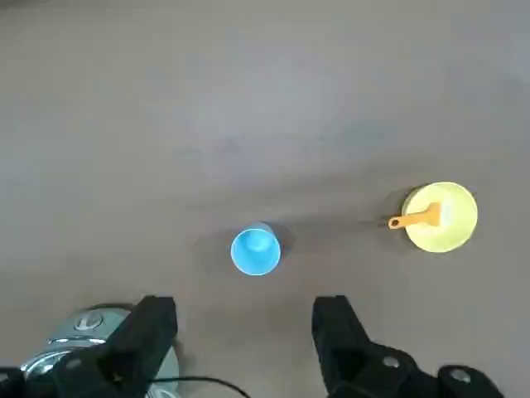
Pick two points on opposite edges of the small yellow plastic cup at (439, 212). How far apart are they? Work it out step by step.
True size ≈ 11.4 cm
Endpoints: (430, 184), (452, 249)
Size in pixels = sqrt((452 - 430)^2 + (249 - 184)^2) = 69 px
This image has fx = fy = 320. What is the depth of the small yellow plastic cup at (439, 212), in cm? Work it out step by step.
Depth = focal length * true size / size in pixels = 320 * 11.4 / 69 = 52.9 cm
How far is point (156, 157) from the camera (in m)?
0.552
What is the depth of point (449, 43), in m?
0.514
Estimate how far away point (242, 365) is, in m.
0.625
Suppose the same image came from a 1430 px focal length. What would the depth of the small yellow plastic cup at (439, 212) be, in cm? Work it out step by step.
Depth = focal length * true size / size in pixels = 1430 * 11.4 / 69 = 236.3 cm
